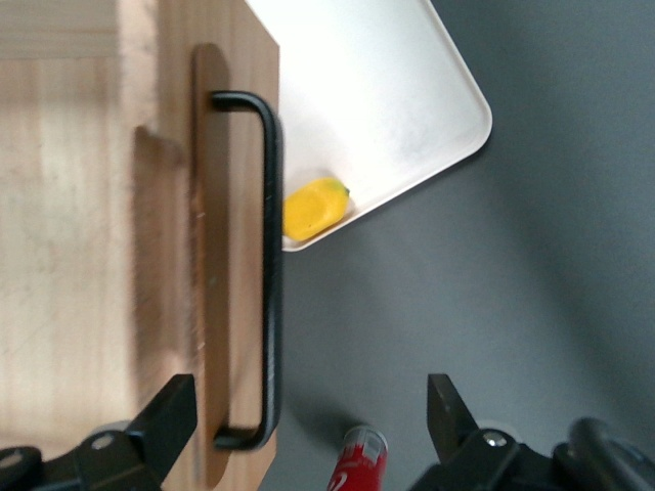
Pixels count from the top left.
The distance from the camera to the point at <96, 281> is 0.256 metres.
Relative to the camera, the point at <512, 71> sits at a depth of 0.380 metres.
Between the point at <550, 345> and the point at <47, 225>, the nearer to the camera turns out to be the point at <47, 225>.
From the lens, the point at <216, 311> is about 0.186 metres away.
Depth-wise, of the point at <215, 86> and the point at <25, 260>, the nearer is the point at <215, 86>.
